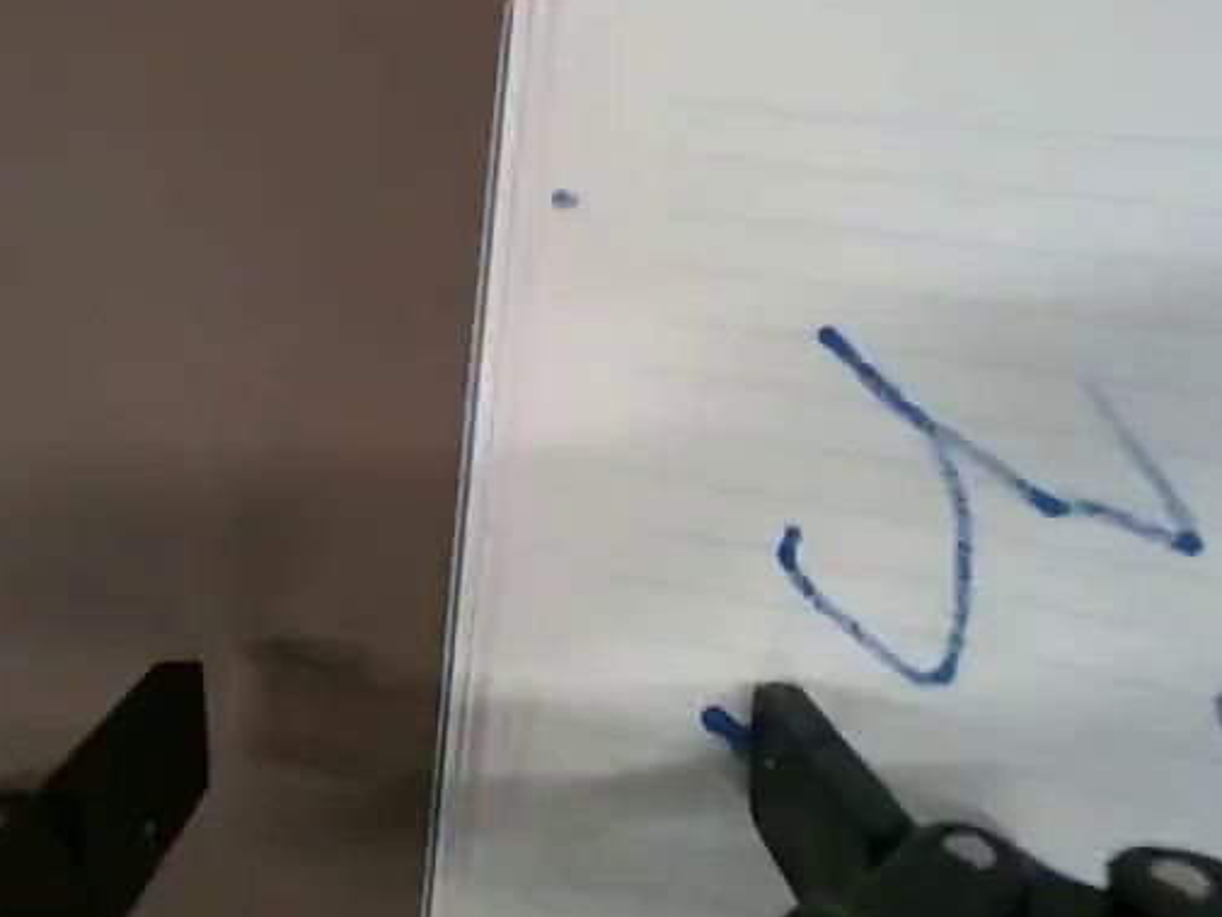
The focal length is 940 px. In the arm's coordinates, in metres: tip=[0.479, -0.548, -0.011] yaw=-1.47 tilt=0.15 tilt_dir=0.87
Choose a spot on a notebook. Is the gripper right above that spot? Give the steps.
Notebook: pixel (889, 373)
Where the gripper would land: (487, 680)
Gap right in the picture ~ 0.061 m
Gap up in the picture ~ 0.051 m
Picture right, in the arm's axes = (cos(yaw), sin(yaw)) = (cos(-1.47), sin(-1.47)) = (0.101, -0.995)
Picture up, in the arm's axes = (-sin(yaw), cos(yaw)) = (0.995, 0.101)
Move = gap right * picture right + gap up * picture up = 0.061 * (0.101, -0.995) + 0.051 * (0.995, 0.101) = (0.057, -0.056) m
New position = tip + move = (0.479, -0.548) + (0.057, -0.056) = (0.536, -0.604) m
Length of the move = sqrt(0.057**2 + (-0.056)**2) = 0.080 m
Lined up (within 0.02 m)? 0.080 >= 0.02, so no
